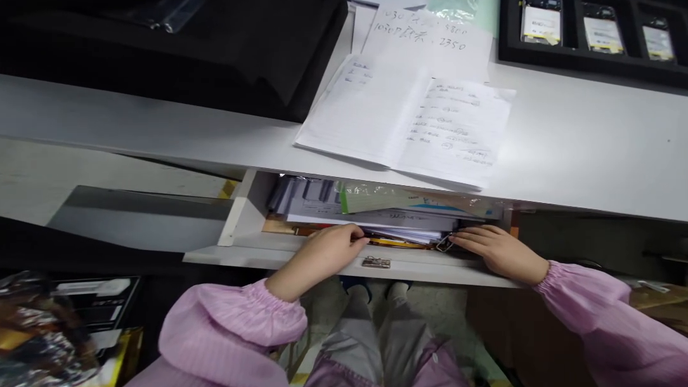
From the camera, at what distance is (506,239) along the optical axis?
25.5 cm

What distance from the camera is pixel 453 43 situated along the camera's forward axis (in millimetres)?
271

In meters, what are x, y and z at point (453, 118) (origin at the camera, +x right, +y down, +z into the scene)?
(0.147, -0.139, 0.242)

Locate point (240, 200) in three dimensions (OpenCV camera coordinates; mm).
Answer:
(-150, 12, 386)

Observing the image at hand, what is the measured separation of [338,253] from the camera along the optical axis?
0.276 metres

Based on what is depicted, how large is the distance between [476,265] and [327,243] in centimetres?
24.8

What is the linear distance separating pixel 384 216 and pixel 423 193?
0.096m

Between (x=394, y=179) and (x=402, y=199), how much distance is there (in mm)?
105

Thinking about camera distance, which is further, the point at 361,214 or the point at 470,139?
the point at 361,214

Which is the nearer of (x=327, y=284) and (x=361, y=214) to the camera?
(x=361, y=214)

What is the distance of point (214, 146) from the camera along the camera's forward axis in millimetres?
313

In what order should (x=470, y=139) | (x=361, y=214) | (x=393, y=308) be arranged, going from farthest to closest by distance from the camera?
(x=393, y=308)
(x=361, y=214)
(x=470, y=139)

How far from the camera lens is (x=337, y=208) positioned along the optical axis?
0.400m

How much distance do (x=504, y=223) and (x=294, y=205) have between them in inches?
15.18

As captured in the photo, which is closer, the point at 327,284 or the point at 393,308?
the point at 393,308

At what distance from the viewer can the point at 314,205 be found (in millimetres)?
407

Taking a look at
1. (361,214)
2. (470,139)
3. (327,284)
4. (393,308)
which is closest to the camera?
(470,139)

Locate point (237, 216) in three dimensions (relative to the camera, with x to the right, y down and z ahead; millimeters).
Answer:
(-152, 44, 384)

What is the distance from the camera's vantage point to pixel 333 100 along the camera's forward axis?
28.6 cm

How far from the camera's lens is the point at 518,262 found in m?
0.229

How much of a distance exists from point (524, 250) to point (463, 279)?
0.357 ft

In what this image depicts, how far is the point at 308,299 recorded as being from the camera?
1105mm

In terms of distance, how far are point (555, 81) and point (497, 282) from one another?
0.446m
